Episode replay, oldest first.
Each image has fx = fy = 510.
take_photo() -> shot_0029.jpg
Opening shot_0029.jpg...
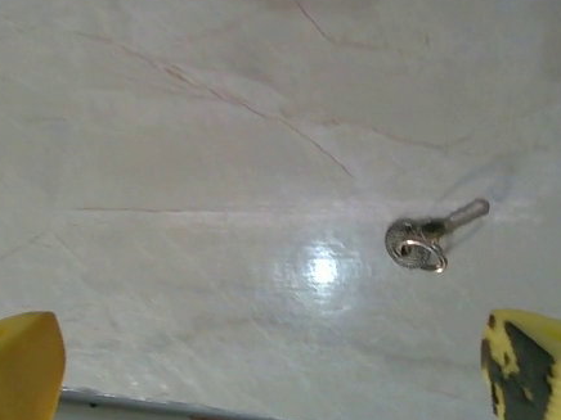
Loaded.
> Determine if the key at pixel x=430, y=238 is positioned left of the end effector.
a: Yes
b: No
b
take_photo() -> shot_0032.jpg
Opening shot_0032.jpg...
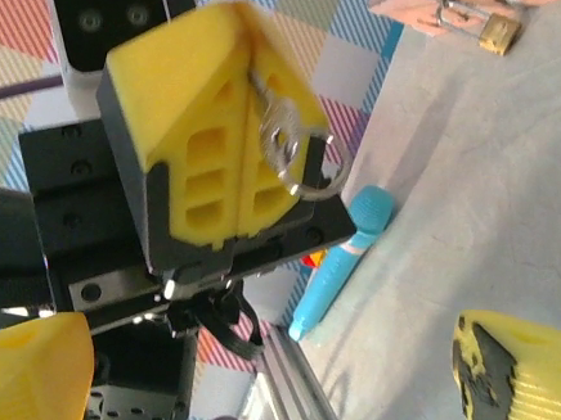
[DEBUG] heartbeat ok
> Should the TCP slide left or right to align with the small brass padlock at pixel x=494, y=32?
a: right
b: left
a
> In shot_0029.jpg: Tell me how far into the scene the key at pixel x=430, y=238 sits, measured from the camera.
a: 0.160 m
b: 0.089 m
a
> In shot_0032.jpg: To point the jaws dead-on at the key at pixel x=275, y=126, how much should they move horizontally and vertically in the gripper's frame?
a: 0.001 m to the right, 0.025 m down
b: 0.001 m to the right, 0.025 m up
b
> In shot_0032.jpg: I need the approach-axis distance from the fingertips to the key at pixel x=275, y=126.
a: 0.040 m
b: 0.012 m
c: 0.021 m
a
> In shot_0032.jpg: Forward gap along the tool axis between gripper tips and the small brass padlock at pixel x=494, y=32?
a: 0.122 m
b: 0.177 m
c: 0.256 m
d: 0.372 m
d
